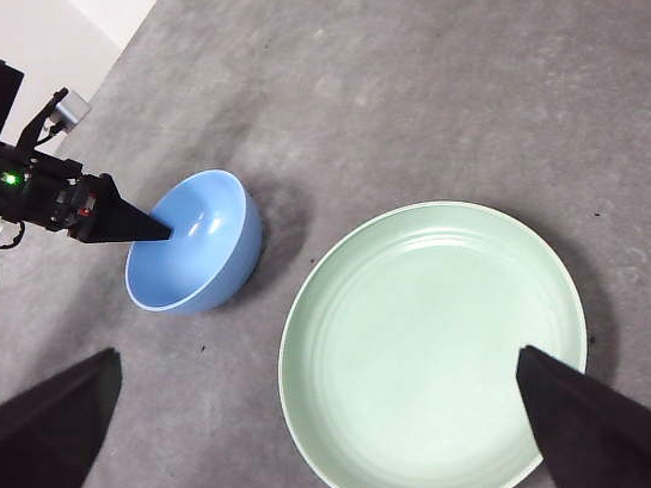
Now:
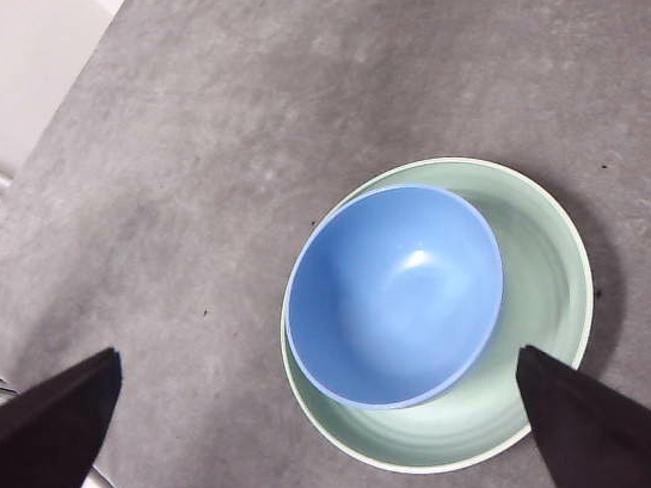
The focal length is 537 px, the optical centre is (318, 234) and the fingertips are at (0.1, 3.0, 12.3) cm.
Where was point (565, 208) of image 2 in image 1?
[559, 254]
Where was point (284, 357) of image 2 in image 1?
[281, 394]
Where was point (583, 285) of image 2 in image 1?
[577, 332]
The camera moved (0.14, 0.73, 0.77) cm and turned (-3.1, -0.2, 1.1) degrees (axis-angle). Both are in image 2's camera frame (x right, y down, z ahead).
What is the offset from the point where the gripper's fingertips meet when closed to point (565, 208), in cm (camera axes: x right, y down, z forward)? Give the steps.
Match in image 1: (559, 254)
Lens distortion: small
Without the rotation = (559, 254) rotated by (3.1, 0.2, -1.1) degrees = (561, 220)
Disparity in y = 220 - 208 = 12 px
Pixels from centre = 220 - 234 = -14 px
Depth = (focal length * move down - pixels from centre * move ahead) / disparity = (537 * 0.73 - (-14) * 0.77) / 12 = (392.01 - (-10.78)) / 12 = 402.79 / 12 = 33.6 cm
Right of the camera: about 15.3 cm
Down from the camera: about -1.6 cm
From the fingertips = (right, down, depth) - fingertips = (15.3, -1.6, 33.6) - (0.1, 3.0, 12.3) = (15.2, -4.6, 21.3) cm
If I closed now, would that point be between the fingertips? no
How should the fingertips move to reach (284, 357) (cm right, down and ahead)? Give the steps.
Match in image 1: (281, 394)
Lens distortion: small
Without the rotation = (281, 394) rotated by (3.1, 0.2, -1.1) degrees = (286, 363)
Disparity in y = 363 - 357 = 6 px, too small to triangulate
Depth by eye: about 36.6 cm
Right of the camera = (x - centre x) * depth / focal length = (284 - 318) * 36.6 / 537 = -2.3 cm
Down from the camera = (y - centre y) * depth / focal length = (357 - 234) * 36.6 / 537 = 8.4 cm
From the fingertips = (right, down, depth) - fingertips = (-2.3, 8.4, 36.6) - (0.1, 3.0, 12.3) = (-2.4, 5.4, 24.3) cm
If I closed now, would that point be between the fingertips? no
